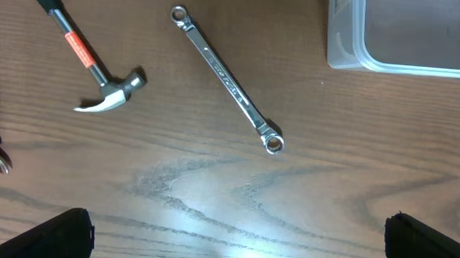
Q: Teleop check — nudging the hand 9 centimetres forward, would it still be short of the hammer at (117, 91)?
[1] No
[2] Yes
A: [2]
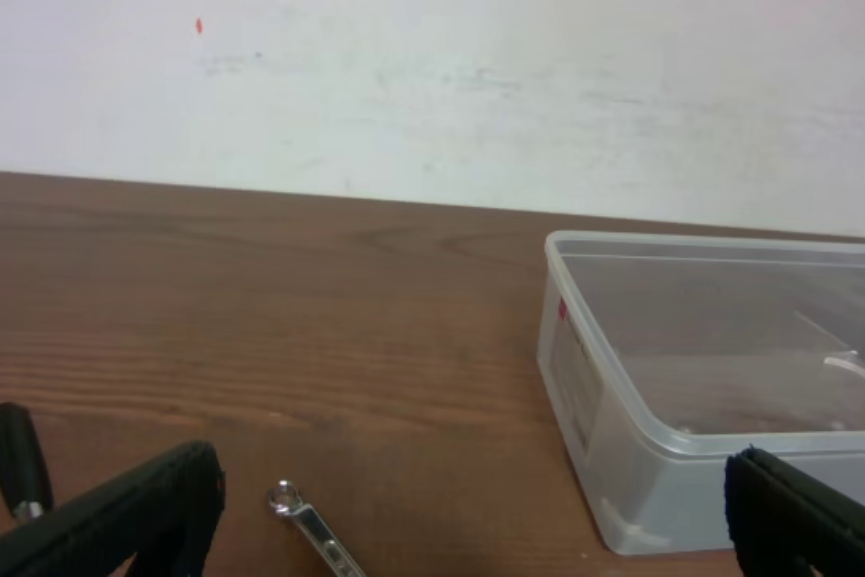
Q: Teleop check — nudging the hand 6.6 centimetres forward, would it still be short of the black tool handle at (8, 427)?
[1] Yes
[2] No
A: [1]
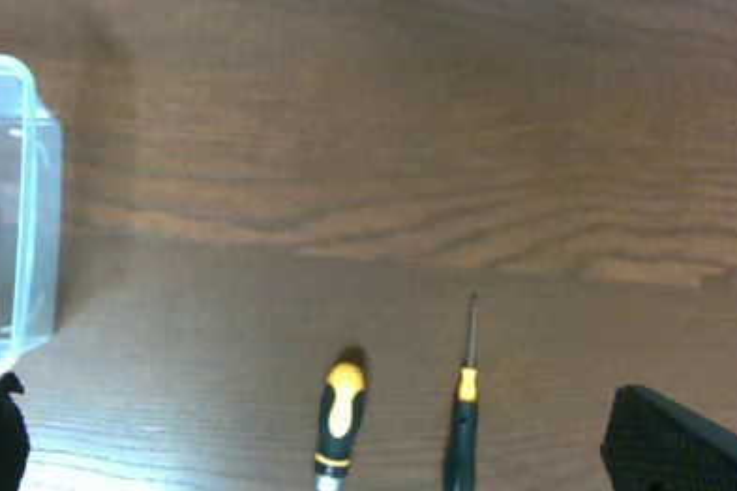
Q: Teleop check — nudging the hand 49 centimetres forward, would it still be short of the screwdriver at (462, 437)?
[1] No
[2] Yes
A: [1]
